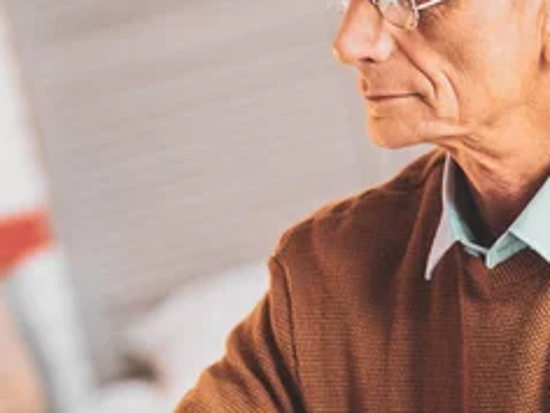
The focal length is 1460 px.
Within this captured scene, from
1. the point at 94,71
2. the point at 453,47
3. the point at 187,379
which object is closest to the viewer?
the point at 453,47

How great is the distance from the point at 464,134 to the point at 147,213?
8.32ft

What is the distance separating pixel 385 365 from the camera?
4.11ft

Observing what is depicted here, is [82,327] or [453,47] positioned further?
[82,327]

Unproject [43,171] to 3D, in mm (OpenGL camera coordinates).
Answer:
(-594, 90, -3726)

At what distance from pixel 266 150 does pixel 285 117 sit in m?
0.09

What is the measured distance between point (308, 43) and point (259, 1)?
6.2 inches

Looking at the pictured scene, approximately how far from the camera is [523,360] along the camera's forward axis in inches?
44.9

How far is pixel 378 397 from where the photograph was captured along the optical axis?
4.10 feet

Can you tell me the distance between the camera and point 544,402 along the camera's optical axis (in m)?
1.14

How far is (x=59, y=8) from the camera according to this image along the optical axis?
364cm

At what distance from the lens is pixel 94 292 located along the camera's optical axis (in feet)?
12.2

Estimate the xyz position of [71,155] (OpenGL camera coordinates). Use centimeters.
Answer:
(-52, 13, -368)

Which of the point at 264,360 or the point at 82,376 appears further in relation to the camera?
the point at 82,376

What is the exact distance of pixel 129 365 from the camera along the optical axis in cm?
373

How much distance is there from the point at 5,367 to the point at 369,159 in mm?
1048

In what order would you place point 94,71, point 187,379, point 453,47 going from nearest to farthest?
point 453,47 → point 187,379 → point 94,71

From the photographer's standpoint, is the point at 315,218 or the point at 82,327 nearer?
the point at 315,218

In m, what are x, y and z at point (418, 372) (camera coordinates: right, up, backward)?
(0.12, -0.14, -1.24)

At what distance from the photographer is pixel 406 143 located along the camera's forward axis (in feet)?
3.87

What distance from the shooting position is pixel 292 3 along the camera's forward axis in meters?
3.58

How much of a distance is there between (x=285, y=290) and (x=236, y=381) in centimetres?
9

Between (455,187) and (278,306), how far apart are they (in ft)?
0.63
